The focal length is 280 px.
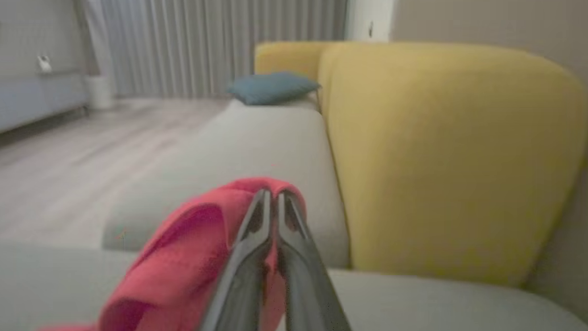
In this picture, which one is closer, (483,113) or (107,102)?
(483,113)

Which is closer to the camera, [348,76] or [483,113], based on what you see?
[483,113]

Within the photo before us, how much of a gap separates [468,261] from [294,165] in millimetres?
469

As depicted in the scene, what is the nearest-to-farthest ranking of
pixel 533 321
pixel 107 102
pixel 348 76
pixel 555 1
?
1. pixel 533 321
2. pixel 555 1
3. pixel 348 76
4. pixel 107 102

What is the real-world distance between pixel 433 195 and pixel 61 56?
369.8 centimetres

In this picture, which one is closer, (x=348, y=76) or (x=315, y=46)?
(x=348, y=76)

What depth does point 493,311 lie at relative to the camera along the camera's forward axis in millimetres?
381

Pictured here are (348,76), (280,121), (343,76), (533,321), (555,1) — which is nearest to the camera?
(533,321)

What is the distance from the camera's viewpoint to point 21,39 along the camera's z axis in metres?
2.294

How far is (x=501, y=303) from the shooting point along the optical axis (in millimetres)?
399

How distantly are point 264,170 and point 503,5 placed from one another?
0.689 m

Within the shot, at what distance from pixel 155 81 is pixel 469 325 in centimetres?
408.4

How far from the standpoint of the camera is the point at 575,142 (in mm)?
421

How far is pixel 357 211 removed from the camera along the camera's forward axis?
0.599 metres

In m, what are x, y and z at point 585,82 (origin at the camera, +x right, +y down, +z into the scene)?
(0.469, -0.134, 0.468)

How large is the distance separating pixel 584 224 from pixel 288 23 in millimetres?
3434

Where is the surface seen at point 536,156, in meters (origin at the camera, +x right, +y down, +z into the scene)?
(0.352, -0.012, 0.426)

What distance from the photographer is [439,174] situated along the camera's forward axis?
44.4 centimetres

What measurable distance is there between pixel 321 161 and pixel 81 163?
5.374ft

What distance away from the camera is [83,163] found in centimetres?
167.6

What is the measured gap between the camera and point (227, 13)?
332.2 cm

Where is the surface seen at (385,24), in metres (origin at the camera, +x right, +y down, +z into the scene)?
(0.523, -0.804, 1.665)

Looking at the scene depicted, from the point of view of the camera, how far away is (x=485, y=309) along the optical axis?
0.383m
